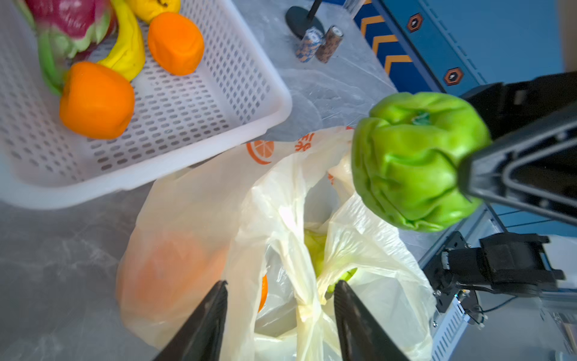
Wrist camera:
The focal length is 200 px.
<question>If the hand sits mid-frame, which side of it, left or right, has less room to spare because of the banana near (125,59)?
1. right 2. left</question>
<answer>2</answer>
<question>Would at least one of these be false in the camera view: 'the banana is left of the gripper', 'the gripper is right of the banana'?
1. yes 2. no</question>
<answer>2</answer>
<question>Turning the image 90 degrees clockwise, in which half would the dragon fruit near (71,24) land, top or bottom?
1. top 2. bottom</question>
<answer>1</answer>
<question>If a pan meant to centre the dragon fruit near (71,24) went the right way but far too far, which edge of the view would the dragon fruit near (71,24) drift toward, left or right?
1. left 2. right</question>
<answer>2</answer>
